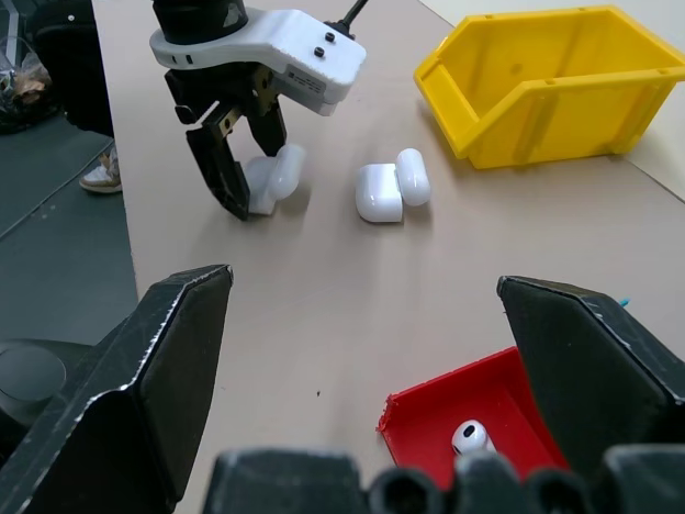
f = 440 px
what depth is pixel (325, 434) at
20.8 centimetres

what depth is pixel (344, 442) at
20.5 centimetres

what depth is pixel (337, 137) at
36.4 centimetres

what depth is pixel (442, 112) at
33.4 centimetres

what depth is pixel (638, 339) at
6.6 centimetres

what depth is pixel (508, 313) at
10.0 centimetres

